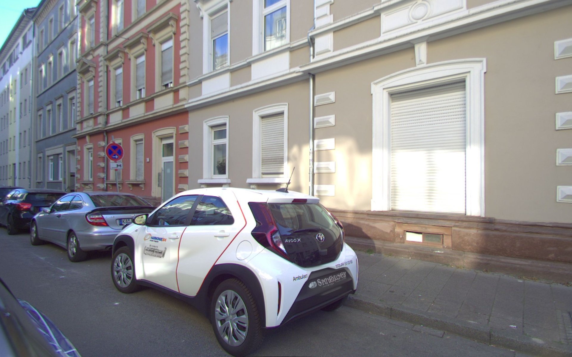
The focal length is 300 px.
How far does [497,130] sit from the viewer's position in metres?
4.96

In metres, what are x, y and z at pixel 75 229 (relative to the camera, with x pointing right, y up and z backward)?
(-3.99, -0.97, -5.75)

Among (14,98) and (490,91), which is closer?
(490,91)

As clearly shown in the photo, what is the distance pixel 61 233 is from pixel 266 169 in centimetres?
502

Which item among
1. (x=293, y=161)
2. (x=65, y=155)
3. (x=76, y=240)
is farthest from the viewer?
(x=65, y=155)

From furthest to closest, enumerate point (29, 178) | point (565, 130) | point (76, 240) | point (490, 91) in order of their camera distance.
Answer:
point (29, 178), point (76, 240), point (490, 91), point (565, 130)

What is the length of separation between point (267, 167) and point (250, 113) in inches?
66.7

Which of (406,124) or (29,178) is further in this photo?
(29,178)

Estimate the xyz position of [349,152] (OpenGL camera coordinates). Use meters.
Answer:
(1.51, 0.54, -6.63)

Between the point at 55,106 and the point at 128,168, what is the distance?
12.5m

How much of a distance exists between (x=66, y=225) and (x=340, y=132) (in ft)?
19.9

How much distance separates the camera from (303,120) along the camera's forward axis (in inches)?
303

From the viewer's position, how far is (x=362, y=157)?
6.45 meters

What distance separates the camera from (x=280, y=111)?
824 cm

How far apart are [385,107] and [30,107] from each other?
3123 cm

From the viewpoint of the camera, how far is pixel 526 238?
4.57 meters

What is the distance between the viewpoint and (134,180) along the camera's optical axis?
13.8 metres

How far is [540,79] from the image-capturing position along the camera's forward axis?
4635 mm

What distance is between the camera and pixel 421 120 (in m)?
5.94

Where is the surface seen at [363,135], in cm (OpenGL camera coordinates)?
(178, 88, -641)

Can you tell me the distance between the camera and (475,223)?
5.04 metres

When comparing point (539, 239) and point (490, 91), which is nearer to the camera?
point (539, 239)

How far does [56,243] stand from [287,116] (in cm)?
682
